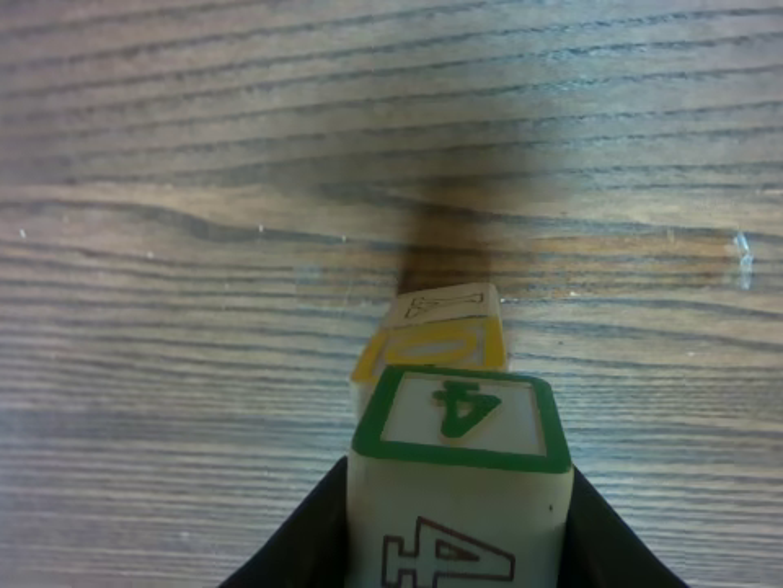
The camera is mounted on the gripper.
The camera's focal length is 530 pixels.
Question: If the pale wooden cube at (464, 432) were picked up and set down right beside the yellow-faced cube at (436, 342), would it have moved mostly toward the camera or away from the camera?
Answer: away from the camera

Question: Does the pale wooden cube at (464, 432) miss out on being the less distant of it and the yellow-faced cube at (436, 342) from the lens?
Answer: no

